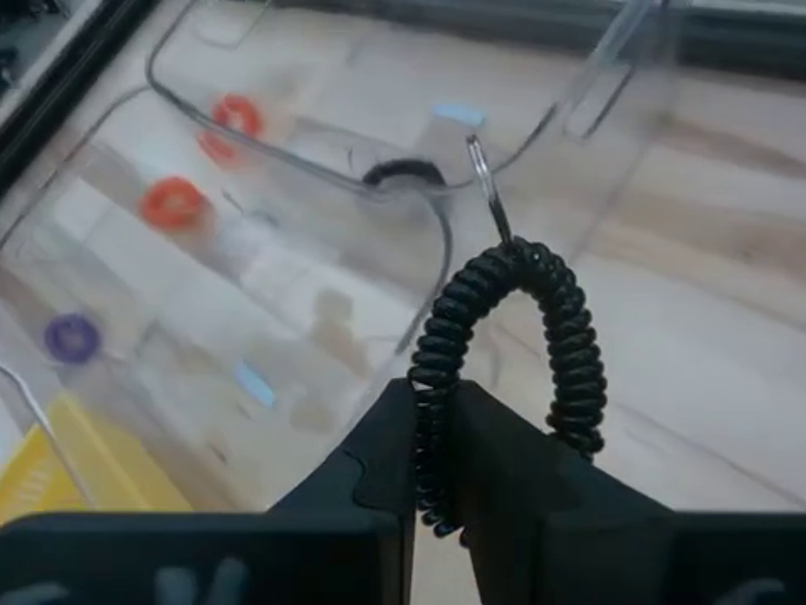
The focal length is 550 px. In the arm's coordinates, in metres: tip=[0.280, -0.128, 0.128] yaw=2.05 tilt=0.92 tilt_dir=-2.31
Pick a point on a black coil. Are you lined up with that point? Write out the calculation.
Black coil: pixel (516, 266)
Where the gripper would land, going straight down: (552, 500)
Offset right in the image ≈ 0.021 m (measured in the arm's xy plane; from this camera angle, the point appears left of the landing spot)
Offset up in the image ≈ 0.018 m
Image right, in the arm's axes = (cos(yaw), sin(yaw)) = (cos(2.05), sin(2.05)) = (-0.461, 0.887)
Image up, in the arm's axes = (-sin(yaw), cos(yaw)) = (-0.887, -0.461)
Move = offset right * image right + offset up * image up = 0.021 * (-0.461, 0.887) + 0.018 * (-0.887, -0.461) = (-0.026, 0.010) m
New position = tip + move = (0.280, -0.128) + (-0.026, 0.010) = (0.254, -0.118) m
Length of the move = sqrt((-0.026)^2 + 0.010^2) = 0.028 m
Lined up (within 0.02 m)? 0.028 >= 0.02, so no
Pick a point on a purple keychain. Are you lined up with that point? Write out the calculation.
Purple keychain: pixel (71, 338)
Where the gripper would land, going straight down: (552, 500)
Offset right in the image ≈ -0.335 m
Offset up in the image ≈ 0.136 m
Image right, in the arm's axes = (cos(yaw), sin(yaw)) = (cos(2.05), sin(2.05)) = (-0.461, 0.887)
Image up, in the arm's axes = (-sin(yaw), cos(yaw)) = (-0.887, -0.461)
Move = offset right * image right + offset up * image up = -0.335 * (-0.461, 0.887) + 0.136 * (-0.887, -0.461) = (0.034, -0.360) m
New position = tip + move = (0.280, -0.128) + (0.034, -0.360) = (0.314, -0.488) m
Length of the move = sqrt(0.034^2 + (-0.360)^2) = 0.362 m
Lined up (within 0.02 m)? 0.362 >= 0.02, so no
